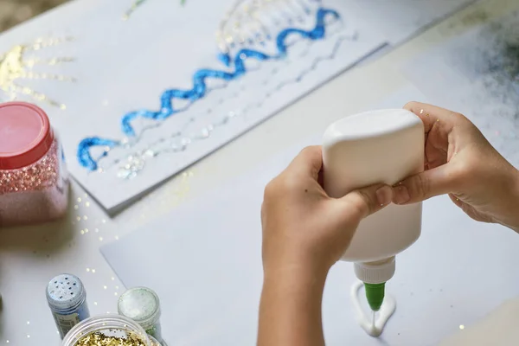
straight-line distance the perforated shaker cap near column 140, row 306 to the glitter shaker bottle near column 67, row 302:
5.1cm.
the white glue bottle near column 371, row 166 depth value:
65.9cm.
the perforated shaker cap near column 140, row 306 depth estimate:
75.4cm.
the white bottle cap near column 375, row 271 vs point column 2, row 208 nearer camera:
The white bottle cap near column 375, row 271.
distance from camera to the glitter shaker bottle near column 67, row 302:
73.8cm.
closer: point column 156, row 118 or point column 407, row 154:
Point column 407, row 154.
